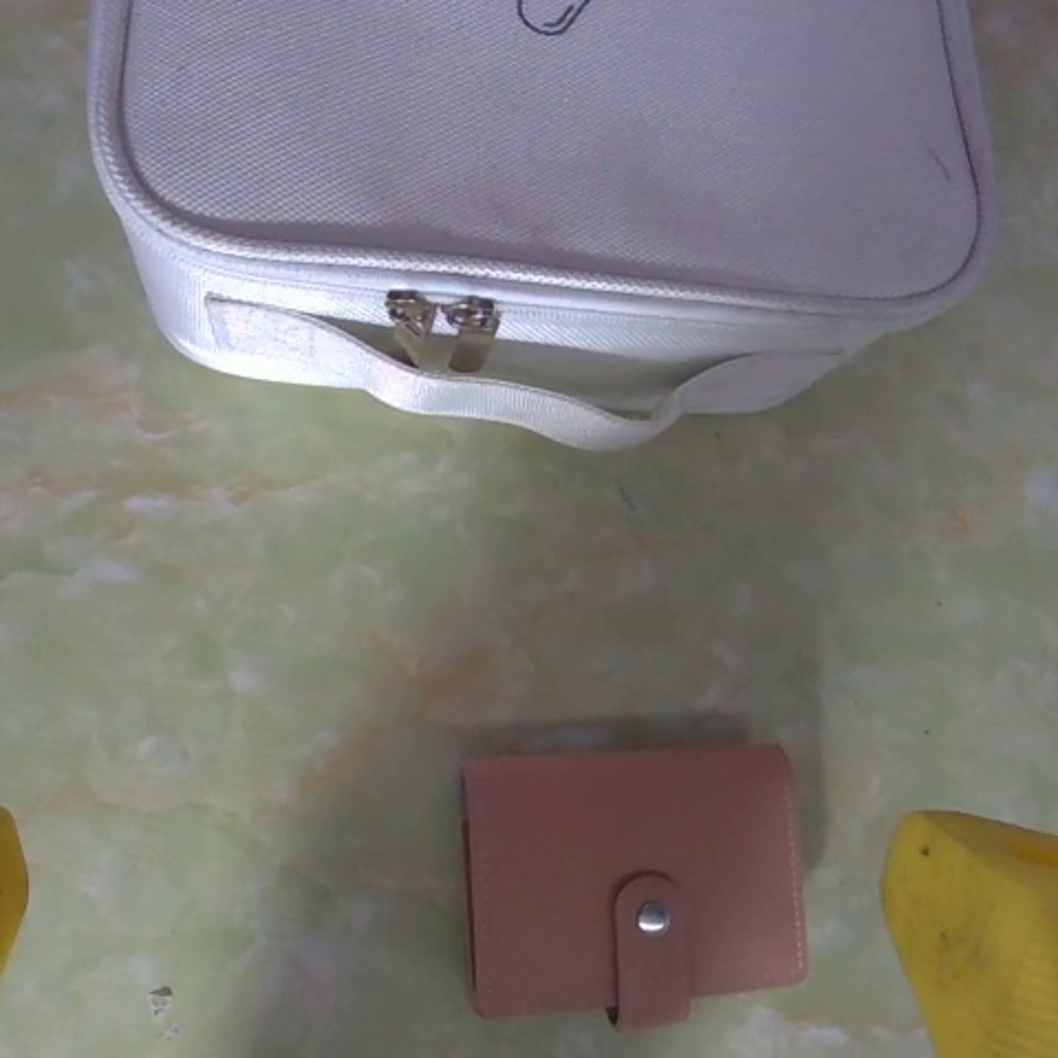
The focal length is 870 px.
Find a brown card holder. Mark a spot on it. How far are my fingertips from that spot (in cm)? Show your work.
Where the fingertips would meet: pixel (450, 799), depth ≈ 9.5 cm
Brown card holder: pixel (633, 880), depth ≈ 25.5 cm
Forward = object depth - fingertip depth = 25.5 - 9.5 = 16.0 cm
Right of the fingertips ≈ 5.6 cm
Down from the fingertips ≈ 7.5 cm
Distance = sqrt(forward^2 + right^2 + down^2) = sqrt(16.0^2 + 5.6^2 + 7.5^2) = 18.5 cm
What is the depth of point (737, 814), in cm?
26.7
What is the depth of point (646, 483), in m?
0.32
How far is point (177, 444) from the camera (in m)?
0.29
